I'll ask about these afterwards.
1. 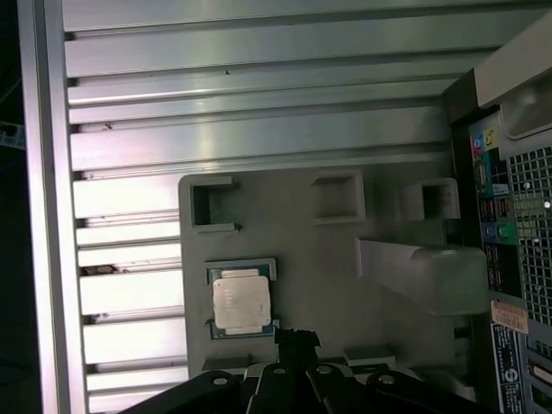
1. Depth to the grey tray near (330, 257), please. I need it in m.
Looking through the camera, the grey tray near (330, 257) is about 0.29 metres away.
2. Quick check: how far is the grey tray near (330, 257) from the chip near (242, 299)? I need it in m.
The vector from the grey tray near (330, 257) to the chip near (242, 299) has a length of 0.08 metres.
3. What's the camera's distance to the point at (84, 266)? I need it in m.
The point at (84, 266) appears at a camera distance of 0.29 metres.
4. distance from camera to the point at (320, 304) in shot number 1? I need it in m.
The image puts the point at (320, 304) in shot number 1 at a depth of 0.29 metres.
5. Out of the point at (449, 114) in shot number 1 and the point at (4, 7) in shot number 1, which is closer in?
Depth-wise, of the point at (449, 114) in shot number 1 and the point at (4, 7) in shot number 1, the nearer is the point at (449, 114) in shot number 1.
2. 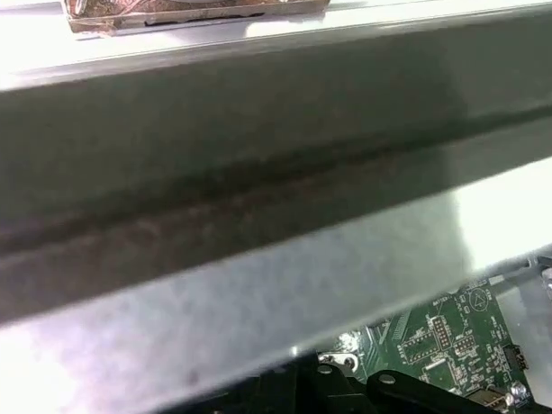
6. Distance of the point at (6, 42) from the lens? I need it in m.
The point at (6, 42) lies at roughly 0.19 metres from the camera.
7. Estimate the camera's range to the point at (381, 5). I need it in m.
Measured from the camera, the point at (381, 5) is 0.25 metres away.
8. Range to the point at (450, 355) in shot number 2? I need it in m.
The distance from the camera to the point at (450, 355) in shot number 2 comes out to 0.19 metres.
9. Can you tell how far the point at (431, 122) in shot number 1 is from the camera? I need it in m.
The point at (431, 122) in shot number 1 appears at a camera distance of 0.30 metres.
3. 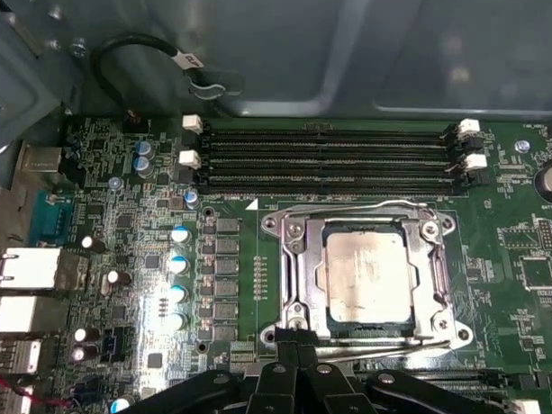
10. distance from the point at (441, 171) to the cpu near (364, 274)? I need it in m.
The cpu near (364, 274) lies at a distance from the point at (441, 171) of about 0.07 metres.
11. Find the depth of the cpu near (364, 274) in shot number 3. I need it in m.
The range from the camera to the cpu near (364, 274) in shot number 3 is 0.17 metres.
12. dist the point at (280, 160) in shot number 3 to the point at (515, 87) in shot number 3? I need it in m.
The point at (280, 160) in shot number 3 and the point at (515, 87) in shot number 3 are 0.13 metres apart.
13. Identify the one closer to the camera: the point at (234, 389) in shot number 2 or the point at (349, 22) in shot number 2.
When the point at (234, 389) in shot number 2 and the point at (349, 22) in shot number 2 are compared by distance to the camera, the closer is the point at (234, 389) in shot number 2.
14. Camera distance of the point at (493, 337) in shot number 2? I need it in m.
The camera is separated from the point at (493, 337) in shot number 2 by 0.20 metres.
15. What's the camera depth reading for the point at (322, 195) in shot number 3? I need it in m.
The depth of the point at (322, 195) in shot number 3 is 0.19 metres.
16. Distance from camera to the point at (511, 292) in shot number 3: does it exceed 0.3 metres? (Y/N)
N.
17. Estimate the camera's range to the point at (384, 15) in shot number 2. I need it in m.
The camera sees the point at (384, 15) in shot number 2 at a depth of 0.25 metres.
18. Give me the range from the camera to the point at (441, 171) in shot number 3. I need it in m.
The point at (441, 171) in shot number 3 has a depth from the camera of 0.20 metres.
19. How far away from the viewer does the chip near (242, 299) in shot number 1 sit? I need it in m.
The chip near (242, 299) in shot number 1 sits 0.27 metres from the camera.
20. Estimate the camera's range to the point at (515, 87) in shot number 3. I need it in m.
Looking through the camera, the point at (515, 87) in shot number 3 is about 0.18 metres away.
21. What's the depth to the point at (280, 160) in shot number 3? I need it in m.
The estimated depth of the point at (280, 160) in shot number 3 from the camera is 0.20 metres.
